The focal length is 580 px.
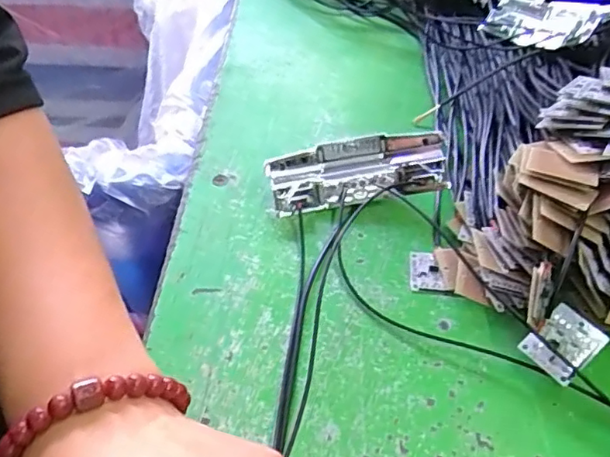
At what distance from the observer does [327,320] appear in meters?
0.281

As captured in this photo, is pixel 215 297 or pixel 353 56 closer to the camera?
pixel 215 297

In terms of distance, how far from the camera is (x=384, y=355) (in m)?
0.270

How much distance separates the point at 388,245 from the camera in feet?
1.028

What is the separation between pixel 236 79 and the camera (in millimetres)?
416

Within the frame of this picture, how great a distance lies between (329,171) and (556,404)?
16.7cm

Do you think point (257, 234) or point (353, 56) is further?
point (353, 56)

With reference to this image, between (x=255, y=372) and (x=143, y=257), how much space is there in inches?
5.89

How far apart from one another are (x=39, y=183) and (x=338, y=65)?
242 mm

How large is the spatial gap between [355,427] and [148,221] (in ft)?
0.647

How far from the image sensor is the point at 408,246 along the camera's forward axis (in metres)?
0.311

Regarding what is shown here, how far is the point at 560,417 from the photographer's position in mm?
252

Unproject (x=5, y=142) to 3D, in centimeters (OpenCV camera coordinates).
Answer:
(-13.5, -3.9, 26.3)

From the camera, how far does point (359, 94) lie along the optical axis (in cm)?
40.2

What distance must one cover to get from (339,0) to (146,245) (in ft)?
0.888

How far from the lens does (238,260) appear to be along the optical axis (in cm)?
30.6

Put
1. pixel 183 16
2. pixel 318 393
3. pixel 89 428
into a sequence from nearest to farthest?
pixel 89 428, pixel 318 393, pixel 183 16

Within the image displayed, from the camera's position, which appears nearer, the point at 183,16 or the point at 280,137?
the point at 280,137

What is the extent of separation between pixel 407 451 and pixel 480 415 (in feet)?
0.122

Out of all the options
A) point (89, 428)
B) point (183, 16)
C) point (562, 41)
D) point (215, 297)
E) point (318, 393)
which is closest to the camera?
point (89, 428)

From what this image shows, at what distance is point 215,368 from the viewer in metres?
0.265

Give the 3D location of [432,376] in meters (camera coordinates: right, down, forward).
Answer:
(0.058, 0.067, 0.264)

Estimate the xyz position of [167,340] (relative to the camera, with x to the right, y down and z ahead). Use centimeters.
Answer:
(-6.5, 5.3, 27.3)
